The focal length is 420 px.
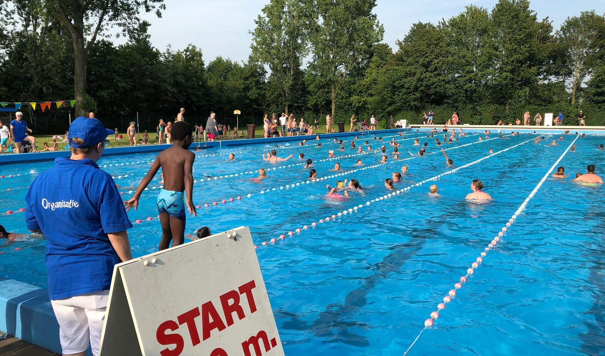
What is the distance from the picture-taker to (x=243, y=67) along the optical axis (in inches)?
2005

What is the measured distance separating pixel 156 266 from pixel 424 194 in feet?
32.7

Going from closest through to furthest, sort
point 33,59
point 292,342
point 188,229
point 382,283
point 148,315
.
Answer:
point 148,315 → point 292,342 → point 382,283 → point 188,229 → point 33,59

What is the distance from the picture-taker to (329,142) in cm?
2694

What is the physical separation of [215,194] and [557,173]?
11.3 m

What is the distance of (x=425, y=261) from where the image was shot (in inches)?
250

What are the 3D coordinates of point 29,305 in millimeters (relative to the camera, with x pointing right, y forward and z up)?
(-2015, 3074, -939)

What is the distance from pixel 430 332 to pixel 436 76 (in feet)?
141

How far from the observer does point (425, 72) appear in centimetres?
4391

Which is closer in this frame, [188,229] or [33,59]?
[188,229]

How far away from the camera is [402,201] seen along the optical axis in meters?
10.4

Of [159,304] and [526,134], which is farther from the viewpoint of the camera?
[526,134]

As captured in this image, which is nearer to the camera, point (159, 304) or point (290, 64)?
point (159, 304)

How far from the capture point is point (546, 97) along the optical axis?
4375 centimetres

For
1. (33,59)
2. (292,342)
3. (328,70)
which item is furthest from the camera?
(328,70)

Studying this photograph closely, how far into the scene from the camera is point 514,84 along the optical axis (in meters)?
42.2

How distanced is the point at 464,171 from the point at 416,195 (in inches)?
202

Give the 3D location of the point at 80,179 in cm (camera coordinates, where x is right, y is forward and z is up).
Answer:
(-115, 215, -1)

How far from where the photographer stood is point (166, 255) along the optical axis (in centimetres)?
202

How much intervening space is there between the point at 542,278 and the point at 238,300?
5042 millimetres

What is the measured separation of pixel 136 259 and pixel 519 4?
52.2m

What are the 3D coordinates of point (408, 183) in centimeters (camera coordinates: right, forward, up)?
(319, 1248, -18)

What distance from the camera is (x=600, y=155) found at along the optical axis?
771 inches
